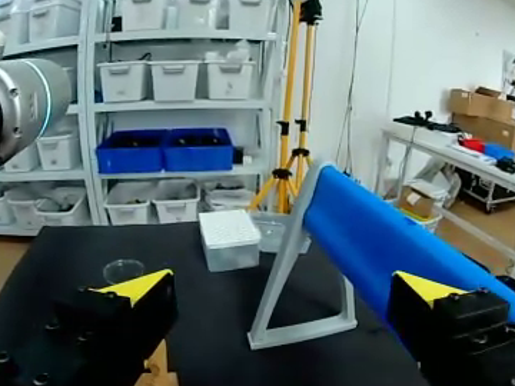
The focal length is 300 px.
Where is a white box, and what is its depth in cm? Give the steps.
Pixel: (229, 235)
Edge pixels: (203, 243), (260, 237)
Apparent size = √((260 − 203)² + (243 − 237)²) = 57 px
Real size ≈ 10.6 cm
Distance = focal length × real size / apparent size = 300 × 10.6 / 57 = 55.8 cm
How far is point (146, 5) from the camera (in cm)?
140.6
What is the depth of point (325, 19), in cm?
229.7
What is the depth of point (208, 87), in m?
1.67
